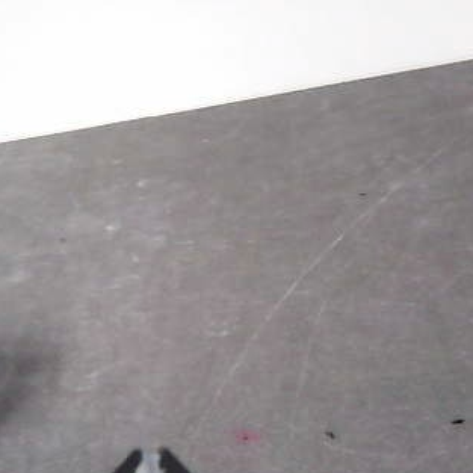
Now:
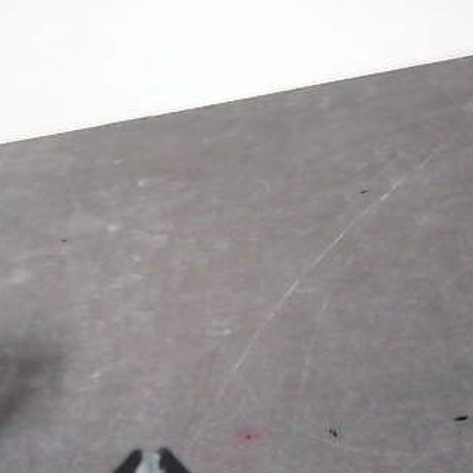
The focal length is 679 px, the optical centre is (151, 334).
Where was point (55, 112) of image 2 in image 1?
[54, 112]
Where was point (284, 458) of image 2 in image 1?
[282, 460]
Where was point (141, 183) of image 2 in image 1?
[140, 184]
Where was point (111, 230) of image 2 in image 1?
[110, 230]
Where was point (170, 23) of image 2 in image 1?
[170, 24]
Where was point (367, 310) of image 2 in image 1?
[366, 313]
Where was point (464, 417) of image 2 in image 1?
[461, 421]
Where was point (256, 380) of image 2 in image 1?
[254, 381]
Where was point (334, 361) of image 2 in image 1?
[332, 364]
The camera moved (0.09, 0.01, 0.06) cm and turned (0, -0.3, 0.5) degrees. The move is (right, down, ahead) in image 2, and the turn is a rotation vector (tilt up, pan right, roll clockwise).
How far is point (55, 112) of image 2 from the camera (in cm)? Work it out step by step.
Match in image 1: (54, 112)
Lens distortion: small
Corrected for the turn = (54, 112) rotated by (0, 0.3, -0.5) degrees = (56, 113)
Parallax in x = 56 − 55 = 1 px, too small to triangulate
Estimated depth ≈ 73.6 cm
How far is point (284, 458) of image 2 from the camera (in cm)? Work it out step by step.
Match in image 1: (282, 460)
Lens distortion: small
Corrected for the turn = (282, 460) rotated by (0, 0.3, -0.5) degrees = (287, 459)
Parallax in x = 287 − 284 = 3 px, too small to triangulate
Estimated depth ≈ 28.6 cm
